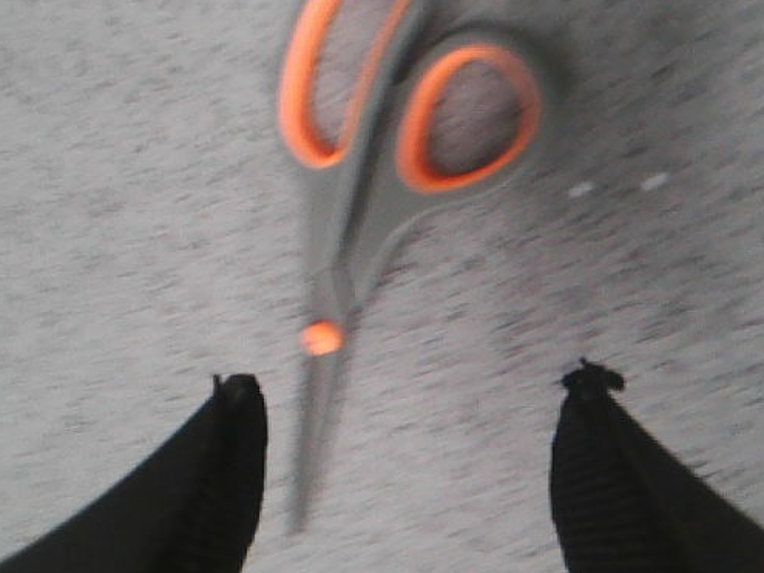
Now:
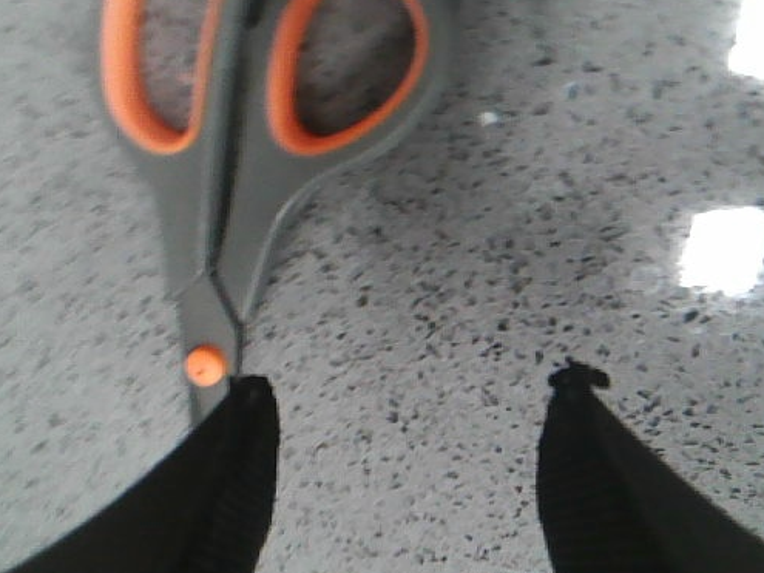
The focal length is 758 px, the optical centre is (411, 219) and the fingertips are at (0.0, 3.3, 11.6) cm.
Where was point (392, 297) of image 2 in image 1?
[481, 318]
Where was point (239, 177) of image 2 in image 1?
[368, 197]
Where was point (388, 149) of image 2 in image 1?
[490, 198]
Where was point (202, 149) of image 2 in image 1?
[343, 168]
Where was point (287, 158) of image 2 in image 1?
[406, 190]
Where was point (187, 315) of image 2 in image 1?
[317, 294]
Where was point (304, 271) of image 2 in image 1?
[411, 281]
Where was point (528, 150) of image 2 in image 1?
[612, 222]
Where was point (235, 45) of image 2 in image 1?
[382, 94]
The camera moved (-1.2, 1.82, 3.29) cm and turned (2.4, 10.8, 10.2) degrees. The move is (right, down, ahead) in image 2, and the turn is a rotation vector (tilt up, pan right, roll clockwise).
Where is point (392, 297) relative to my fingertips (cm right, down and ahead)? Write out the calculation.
Match in image 1: (481, 318)
Lens distortion: small
Corrected for the turn = (481, 318) rotated by (-2.4, -10.8, -10.2) degrees = (358, 349)
Parallax in y = 349 − 297 = 52 px
Pixels from centre = 349 − 219 = 130 px
Depth = (focal length × move down − pixels from centre × move ahead) / parallax = (758 × 1.82 − 130 × 3.29) / 52 = (1379.56 − 427.7) / 52 = 951.86 / 52 = 18.3 cm
Right of the camera = (x − centre x) × depth / focal length = (392 − 411) × 18.3 / 758 = -0.5 cm
Down from the camera = (y − centre y) × depth / focal length = (297 − 219) × 18.3 / 758 = 1.9 cm
Offset = (right, down, depth) − fingertips = (-0.5, 1.9, 18.3) − (0.0, 3.3, 11.6) = (-0.5, -1.4, 6.7) cm
Would closing now pinch that exact spot? no
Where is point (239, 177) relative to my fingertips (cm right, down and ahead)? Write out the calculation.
Match in image 1: (368, 197)
Lens distortion: small
Corrected for the turn = (368, 197) rotated by (-2.4, -10.8, -10.2) degrees = (222, 250)
Parallax in y = 250 − 177 = 73 px
Pixels from centre = 250 − 219 = 31 px
Depth = (focal length × move down − pixels from centre × move ahead) / parallax = (758 × 1.82 − 31 × 3.29) / 73 = (1379.56 − 101.99) / 73 = 1277.57 / 73 = 17.5 cm
Right of the camera = (x − centre x) × depth / focal length = (239 − 411) × 17.5 / 758 = -4.0 cm
Down from the camera = (y − centre y) × depth / focal length = (177 − 219) × 17.5 / 758 = -1.0 cm
Offset = (right, down, depth) − fingertips = (-4.0, -1.0, 17.5) − (0.0, 3.3, 11.6) = (-4.0, -4.3, 5.9) cm
Would closing now pinch that exact spot? no
